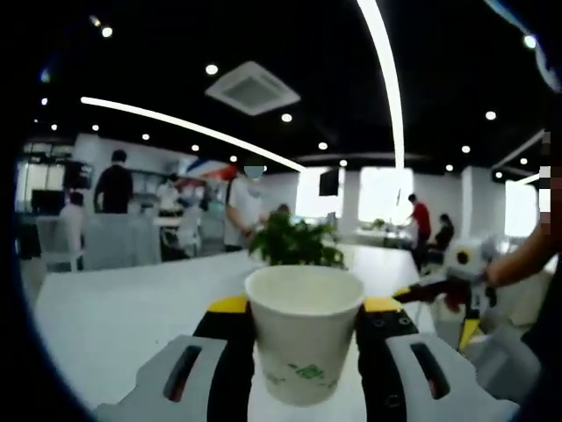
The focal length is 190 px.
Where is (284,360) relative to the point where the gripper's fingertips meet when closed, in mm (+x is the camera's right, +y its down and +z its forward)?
(-6, 27, -45)

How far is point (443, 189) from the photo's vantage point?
4165mm

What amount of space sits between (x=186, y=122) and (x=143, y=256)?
3030 millimetres

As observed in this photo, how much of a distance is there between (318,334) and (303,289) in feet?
0.148

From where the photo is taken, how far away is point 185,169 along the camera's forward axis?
447.1cm

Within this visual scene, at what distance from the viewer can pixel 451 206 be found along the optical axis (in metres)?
3.995

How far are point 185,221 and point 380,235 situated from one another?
3095 millimetres

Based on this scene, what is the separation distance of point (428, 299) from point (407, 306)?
41.9cm

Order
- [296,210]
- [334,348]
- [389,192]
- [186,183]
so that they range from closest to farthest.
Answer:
[334,348] → [186,183] → [389,192] → [296,210]

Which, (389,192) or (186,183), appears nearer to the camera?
(186,183)

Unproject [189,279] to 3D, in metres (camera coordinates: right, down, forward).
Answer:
(-0.482, 0.274, 0.681)

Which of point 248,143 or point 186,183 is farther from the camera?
point 186,183

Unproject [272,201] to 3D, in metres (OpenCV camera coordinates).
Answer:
(-0.995, -0.528, 6.836)

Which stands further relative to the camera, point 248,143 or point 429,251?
point 248,143

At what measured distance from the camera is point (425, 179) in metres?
4.473

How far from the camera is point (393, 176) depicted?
499.2cm

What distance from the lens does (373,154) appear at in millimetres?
4494

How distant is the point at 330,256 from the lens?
72.7cm

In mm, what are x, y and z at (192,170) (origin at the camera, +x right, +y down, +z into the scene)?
(-3103, -1333, 4681)

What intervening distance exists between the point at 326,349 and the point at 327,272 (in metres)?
0.051

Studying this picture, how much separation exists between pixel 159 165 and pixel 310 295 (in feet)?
17.501

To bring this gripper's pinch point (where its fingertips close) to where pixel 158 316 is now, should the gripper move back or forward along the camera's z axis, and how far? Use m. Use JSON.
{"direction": "forward", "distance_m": 0.242}

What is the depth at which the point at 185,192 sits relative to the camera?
4.491 m

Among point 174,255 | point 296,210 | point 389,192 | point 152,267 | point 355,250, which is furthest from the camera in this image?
point 296,210

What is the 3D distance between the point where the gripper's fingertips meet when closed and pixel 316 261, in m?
0.635

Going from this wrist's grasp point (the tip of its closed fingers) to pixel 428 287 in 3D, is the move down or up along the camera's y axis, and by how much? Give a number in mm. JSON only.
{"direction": "down", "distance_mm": 70}

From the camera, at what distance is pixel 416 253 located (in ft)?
9.169
